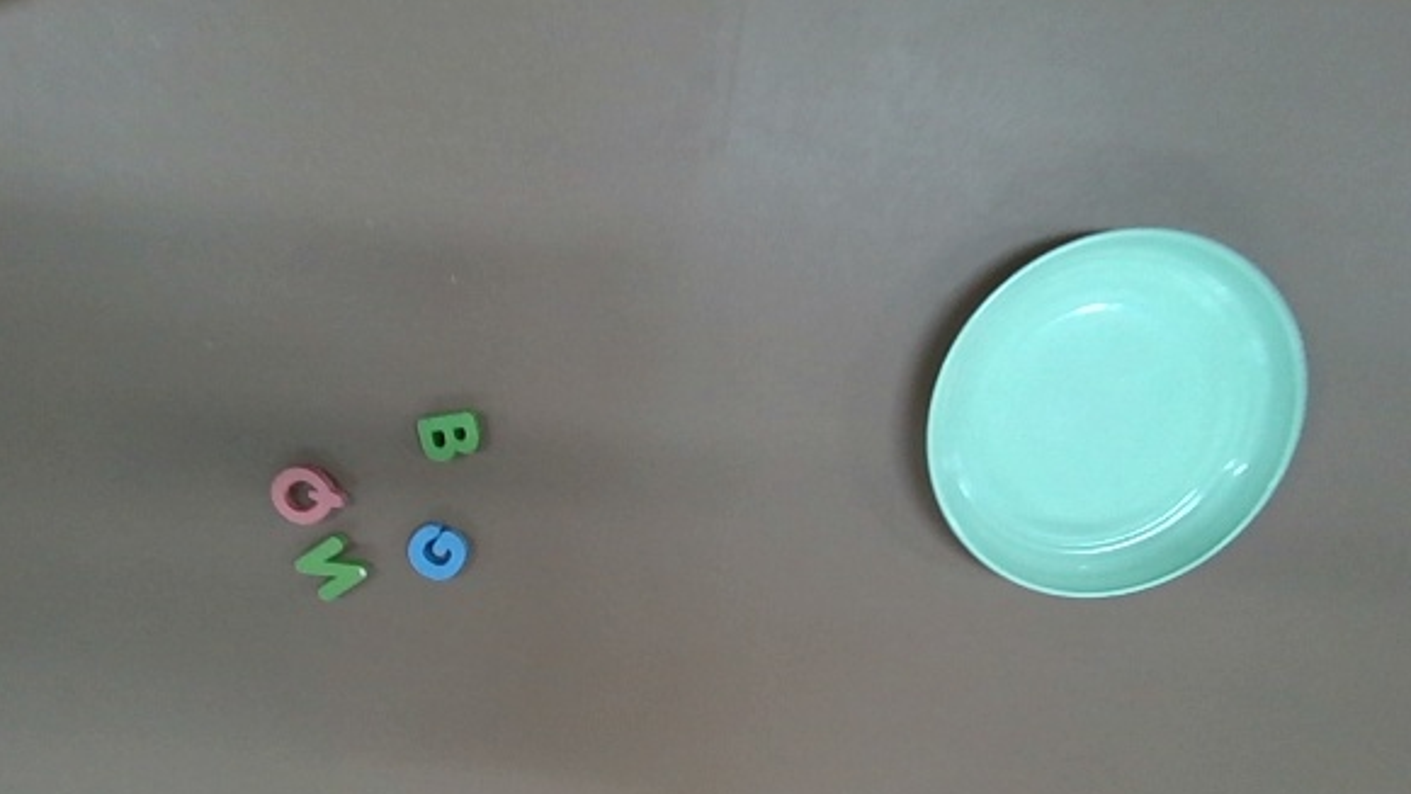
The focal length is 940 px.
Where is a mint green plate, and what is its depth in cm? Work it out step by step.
Location: (1118, 423)
Edge pixels: (974, 554), (1257, 270)
Size in pixels = √((1257 − 974)² + (554 − 270)²) = 401 px
Real size ≈ 19.9 cm
Depth = focal length × real size / size in pixels = 940 × 19.9 / 401 = 46.6 cm
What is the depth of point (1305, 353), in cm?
50.2
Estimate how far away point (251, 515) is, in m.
0.524
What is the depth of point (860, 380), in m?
0.505
